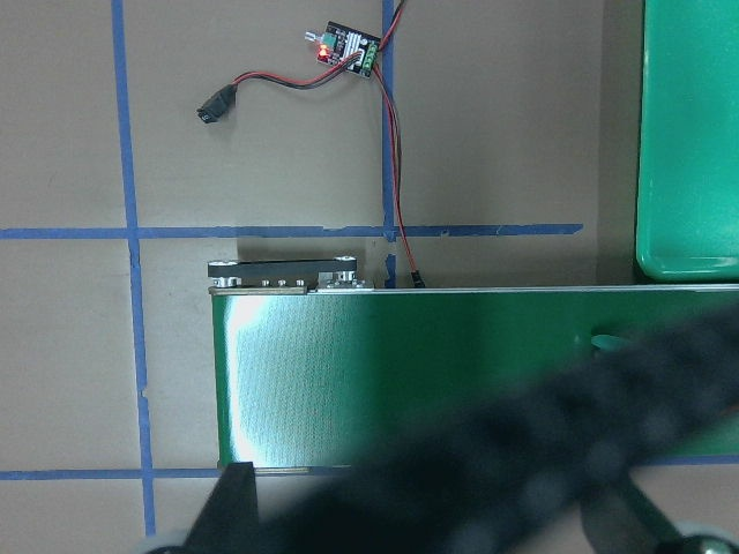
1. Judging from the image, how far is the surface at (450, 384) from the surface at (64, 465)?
Between the surface at (450, 384) and the surface at (64, 465), the distance is 15.4 inches.
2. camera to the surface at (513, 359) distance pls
The image puts the surface at (513, 359) at a depth of 17.7 inches.
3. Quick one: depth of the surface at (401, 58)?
In this image, the depth of the surface at (401, 58) is roughly 19.2 inches.
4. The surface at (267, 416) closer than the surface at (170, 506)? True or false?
true
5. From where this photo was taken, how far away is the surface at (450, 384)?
In this image, the depth of the surface at (450, 384) is roughly 17.7 inches.
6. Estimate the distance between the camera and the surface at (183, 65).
In this image, the depth of the surface at (183, 65) is roughly 19.0 inches.
